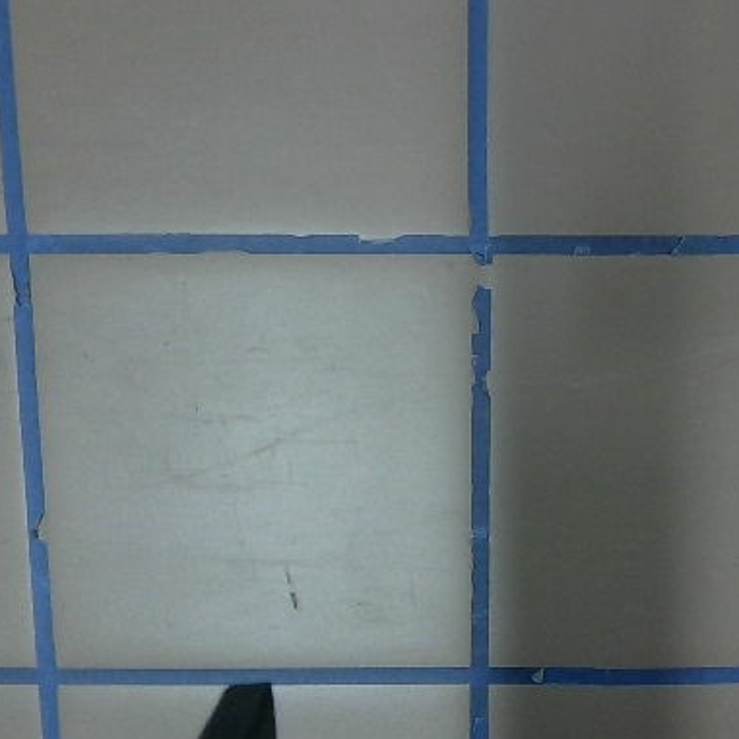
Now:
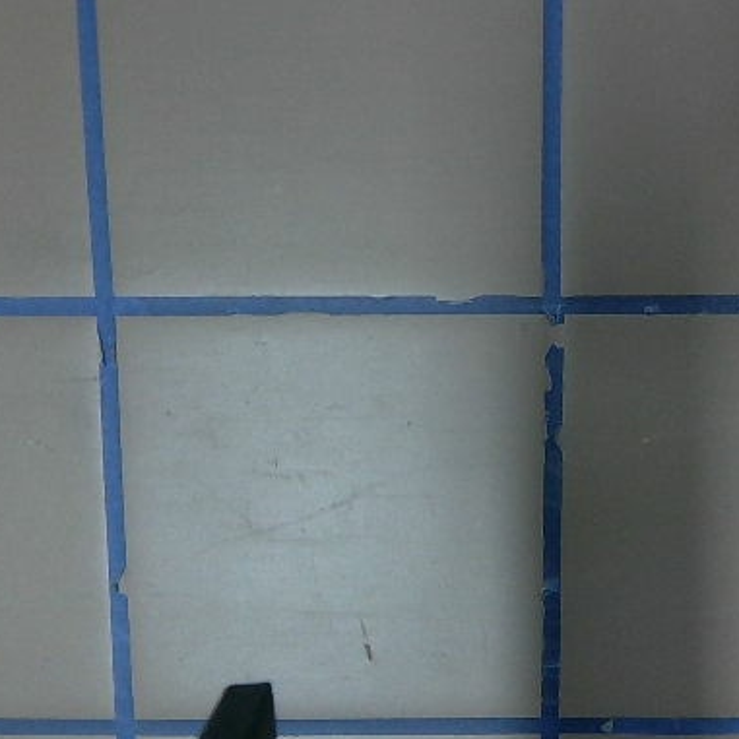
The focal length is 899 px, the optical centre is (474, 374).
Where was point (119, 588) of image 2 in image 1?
[38, 535]
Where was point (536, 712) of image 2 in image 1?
[466, 662]
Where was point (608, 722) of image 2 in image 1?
[538, 672]
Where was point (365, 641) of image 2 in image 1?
[290, 589]
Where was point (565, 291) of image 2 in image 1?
[492, 231]
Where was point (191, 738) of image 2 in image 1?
[113, 687]
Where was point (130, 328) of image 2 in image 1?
[45, 267]
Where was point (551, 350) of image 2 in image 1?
[479, 291]
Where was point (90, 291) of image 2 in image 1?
[2, 228]
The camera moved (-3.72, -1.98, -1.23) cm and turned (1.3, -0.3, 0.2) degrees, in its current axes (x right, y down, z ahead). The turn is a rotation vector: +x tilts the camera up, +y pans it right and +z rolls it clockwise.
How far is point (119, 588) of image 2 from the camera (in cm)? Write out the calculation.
In image 1: (38, 535)
Lens distortion: small
Without the rotation = (38, 535) rotated by (-1.3, 0.3, -0.2) degrees = (43, 557)
Disparity in x = 43 - 119 = -76 px
Pixels from centre = 43 - 474 = -431 px
Depth = (focal length · move right - pixels from centre · move ahead) / disparity = (899 · (-3.72) - (-431) · (-1.23)) / (-76) = (-3344.28 - 530.13) / (-76) = -3874.41 / (-76) = 51.0 cm
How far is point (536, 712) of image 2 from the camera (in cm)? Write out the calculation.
In image 1: (466, 662)
Lens distortion: small
Without the rotation = (466, 662) rotated by (-1.3, 0.3, -0.2) degrees = (472, 685)
Disparity in x = 472 - 536 = -64 px
Pixels from centre = 472 - 474 = -2 px
Depth = (focal length · move right - pixels from centre · move ahead) / disparity = (899 · (-3.72) - (-2) · (-1.23)) / (-64) = (-3344.28 - 2.46) / (-64) = -3346.74 / (-64) = 52.3 cm
